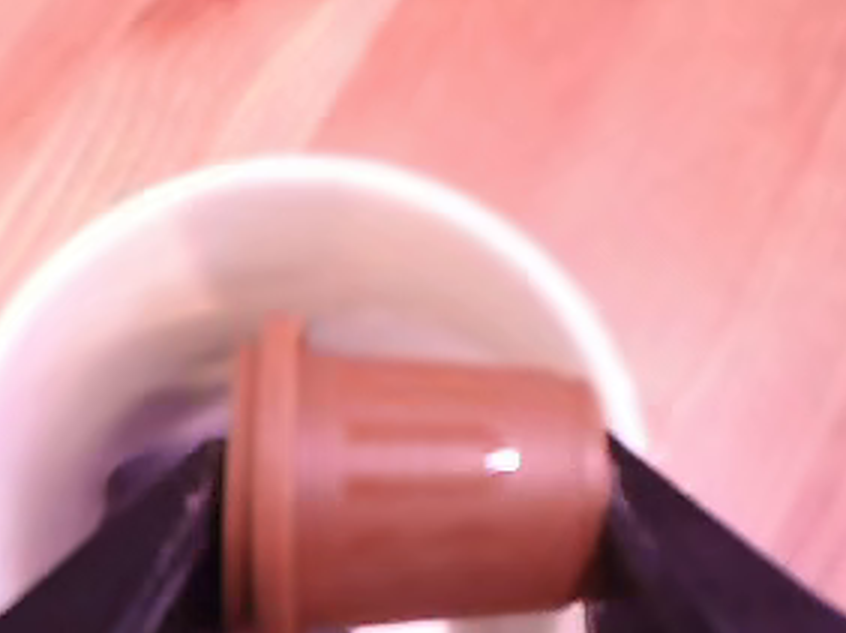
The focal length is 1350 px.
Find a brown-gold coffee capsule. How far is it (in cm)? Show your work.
Location: (412, 481)
Opposite edges: (226, 495), (610, 495)
Size in pixels = 610 - 226 = 384 px
Physical size ≈ 3.1 cm
Depth = focal length · physical size / size in pixels = 1350 · 3.1 / 384 = 10.9 cm
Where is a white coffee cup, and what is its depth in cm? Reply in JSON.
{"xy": [22, 379], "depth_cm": 16.8}
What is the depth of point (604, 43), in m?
0.29
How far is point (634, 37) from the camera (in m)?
0.29
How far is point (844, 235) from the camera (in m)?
0.27
